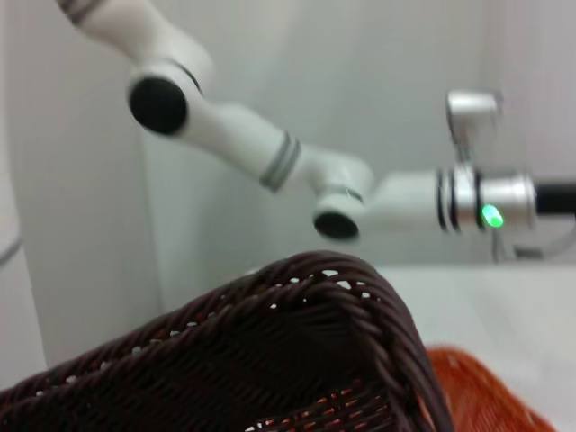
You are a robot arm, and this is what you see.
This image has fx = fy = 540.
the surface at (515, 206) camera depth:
56.8 centimeters.
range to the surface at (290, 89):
96.4 centimeters.
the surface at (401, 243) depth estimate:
101.7 centimeters.
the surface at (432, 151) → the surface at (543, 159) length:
18.4 centimeters.
